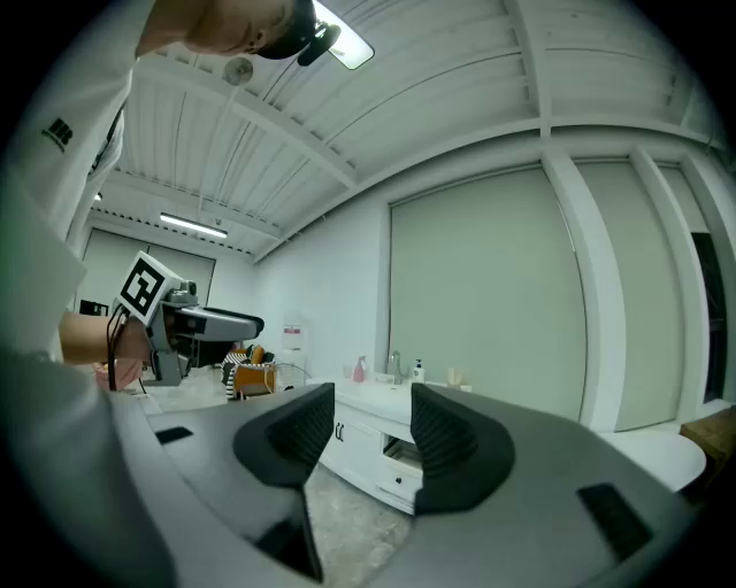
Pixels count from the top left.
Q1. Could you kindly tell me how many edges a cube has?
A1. A cube has twelve edges.

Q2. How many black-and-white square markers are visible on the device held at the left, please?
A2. One marker

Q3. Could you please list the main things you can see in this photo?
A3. I can see a person holding a gripper device, a sink cabinet with a faucet and bottles, an orange chair, large windows with blinds, and ceiling lights.

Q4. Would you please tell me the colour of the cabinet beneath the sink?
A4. The cabinet is white.

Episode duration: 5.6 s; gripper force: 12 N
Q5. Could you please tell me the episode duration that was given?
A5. 5.6 seconds

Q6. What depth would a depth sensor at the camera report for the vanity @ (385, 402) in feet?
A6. 2.9

